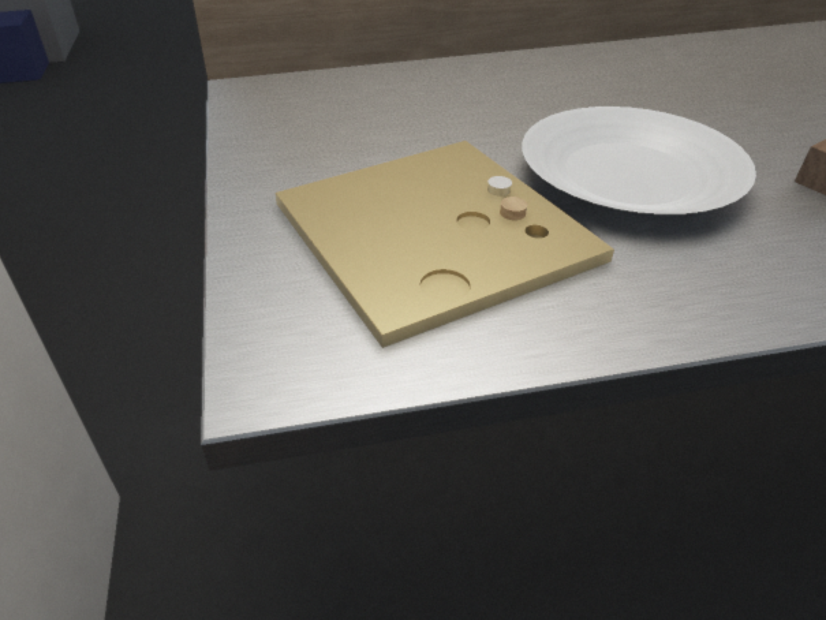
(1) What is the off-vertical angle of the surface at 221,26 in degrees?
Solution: about 0 deg
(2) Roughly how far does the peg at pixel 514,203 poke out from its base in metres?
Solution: about 0.009 meters
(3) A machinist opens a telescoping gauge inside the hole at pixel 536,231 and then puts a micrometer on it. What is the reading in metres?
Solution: about 0.018 meters
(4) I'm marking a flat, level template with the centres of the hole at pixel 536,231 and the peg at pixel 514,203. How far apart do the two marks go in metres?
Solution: about 0.029 meters
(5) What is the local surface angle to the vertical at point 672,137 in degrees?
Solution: about 64 deg
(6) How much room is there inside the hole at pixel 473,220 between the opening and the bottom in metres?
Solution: about 0.005 meters
